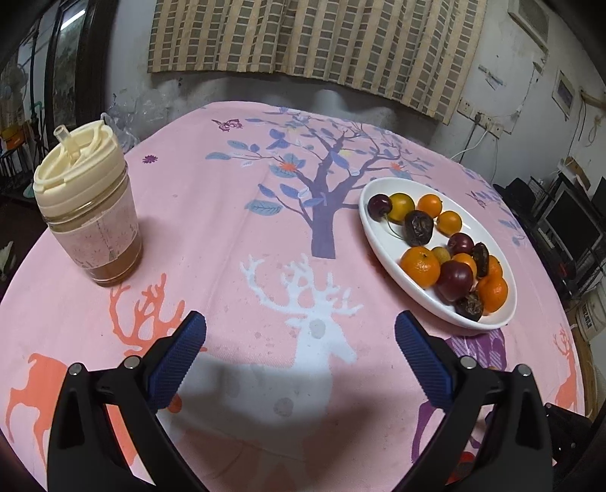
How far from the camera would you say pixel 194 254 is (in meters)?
0.196

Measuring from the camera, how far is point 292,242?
233mm

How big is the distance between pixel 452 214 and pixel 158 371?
359mm

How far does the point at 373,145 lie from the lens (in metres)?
0.476

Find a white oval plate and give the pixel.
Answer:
[383, 242]

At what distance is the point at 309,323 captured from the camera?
0.578 ft

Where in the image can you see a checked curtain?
[314,38]

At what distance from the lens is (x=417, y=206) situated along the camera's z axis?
308 millimetres

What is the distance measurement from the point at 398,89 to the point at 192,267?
1036 millimetres

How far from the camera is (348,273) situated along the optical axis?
0.711 feet

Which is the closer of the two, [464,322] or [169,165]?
[464,322]

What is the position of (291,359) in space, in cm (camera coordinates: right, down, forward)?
(-0.6, 7.9, 15.3)

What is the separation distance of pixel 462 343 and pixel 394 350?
0.089 metres

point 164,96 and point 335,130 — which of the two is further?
point 164,96

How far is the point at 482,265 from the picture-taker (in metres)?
0.207

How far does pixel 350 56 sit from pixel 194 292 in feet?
3.340

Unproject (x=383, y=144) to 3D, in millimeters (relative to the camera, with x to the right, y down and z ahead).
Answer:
(201, -252, 495)

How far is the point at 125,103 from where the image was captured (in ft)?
2.769

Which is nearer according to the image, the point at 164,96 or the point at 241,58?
the point at 241,58
